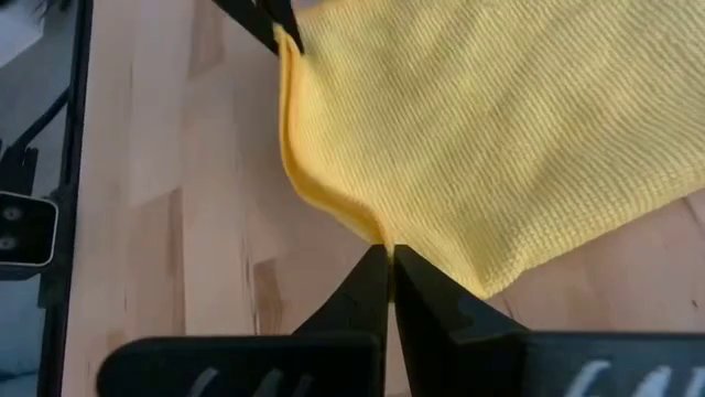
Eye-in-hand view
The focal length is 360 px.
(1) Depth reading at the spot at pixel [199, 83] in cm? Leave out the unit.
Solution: 21.5
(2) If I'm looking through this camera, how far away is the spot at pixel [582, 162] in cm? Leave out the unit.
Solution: 12.1
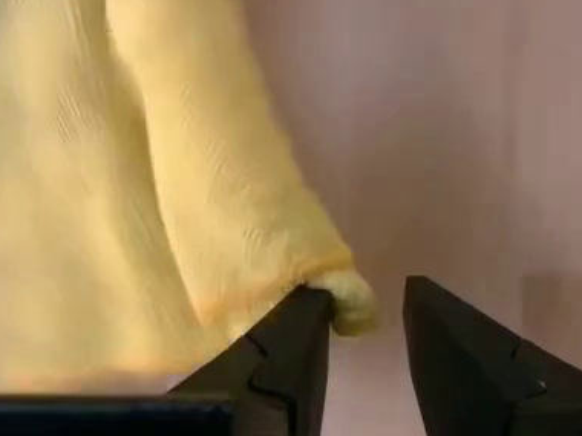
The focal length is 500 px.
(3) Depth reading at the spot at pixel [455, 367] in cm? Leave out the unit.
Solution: 7.5
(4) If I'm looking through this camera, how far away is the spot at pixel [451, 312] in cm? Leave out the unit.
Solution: 8.3
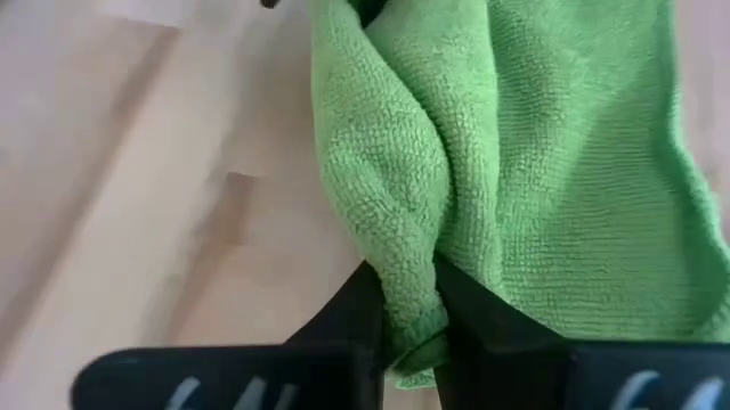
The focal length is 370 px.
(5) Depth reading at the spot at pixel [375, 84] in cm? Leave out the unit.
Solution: 10.1
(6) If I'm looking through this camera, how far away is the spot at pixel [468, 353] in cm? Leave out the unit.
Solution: 6.4
